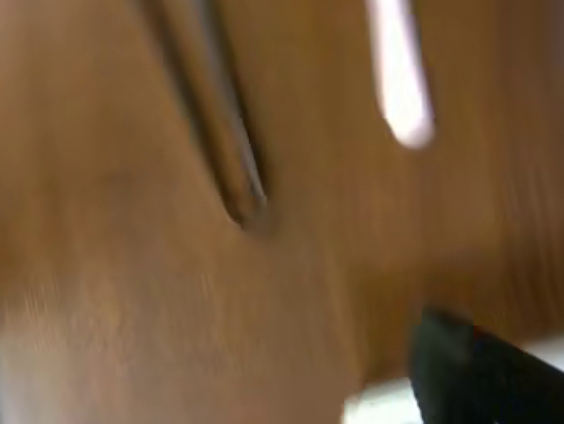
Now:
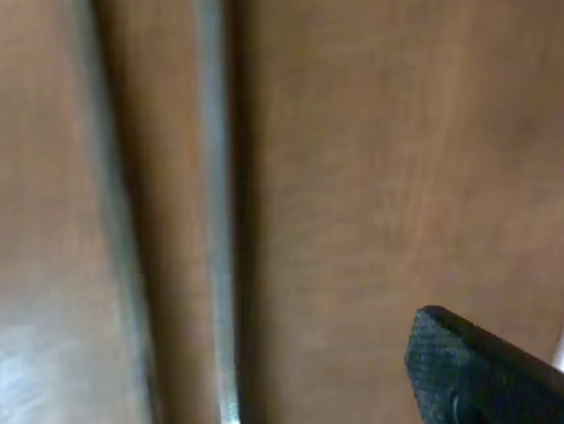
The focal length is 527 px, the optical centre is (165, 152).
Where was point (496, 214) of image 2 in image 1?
[318, 10]
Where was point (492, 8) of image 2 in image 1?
out of view
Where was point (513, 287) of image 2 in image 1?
[339, 42]
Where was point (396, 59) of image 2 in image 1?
out of view
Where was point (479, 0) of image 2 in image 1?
out of view
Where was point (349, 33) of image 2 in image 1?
out of view
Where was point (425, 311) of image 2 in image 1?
on the gripper
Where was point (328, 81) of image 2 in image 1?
out of view
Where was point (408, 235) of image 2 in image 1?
[284, 32]
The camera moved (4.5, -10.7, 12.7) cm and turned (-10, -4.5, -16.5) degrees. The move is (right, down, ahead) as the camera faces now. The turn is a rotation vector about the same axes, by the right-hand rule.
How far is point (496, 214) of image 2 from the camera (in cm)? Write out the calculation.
Match in image 1: (318, 10)
Lens distortion: small
Without the rotation = (318, 10) rotated by (10, 4.5, 16.5) degrees = (426, -38)
Shift in y = -38 − 214 = -252 px
Pixels from centre = -38 − 152 = -190 px
Depth = (focal length × move down − pixels from centre × move ahead) ÷ shift = (527 × (-10.7) − (-190) × 12.7) ÷ (-252) = (-5638.9 − (-2413)) ÷ (-252) = -3225.9 ÷ (-252) = 12.8 cm
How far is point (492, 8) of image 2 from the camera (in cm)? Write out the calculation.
Match in image 1: out of view, so can't triangulate
Depth ≈ 11.6 cm
